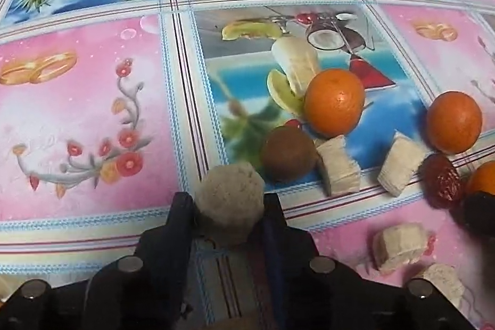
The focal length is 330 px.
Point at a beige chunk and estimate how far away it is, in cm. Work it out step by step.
Pixel: (227, 209)
Opposite edges: (195, 204), (264, 204)
Size in pixels = 264 - 195 = 69 px
Actual size ~ 2.4 cm
Depth = focal length * actual size / size in pixels = 330 * 2.4 / 69 = 11.5 cm
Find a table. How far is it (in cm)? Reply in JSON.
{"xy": [69, 98], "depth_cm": 16.1}
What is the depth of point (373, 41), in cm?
20.2
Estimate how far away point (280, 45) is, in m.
0.192
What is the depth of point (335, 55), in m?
0.191
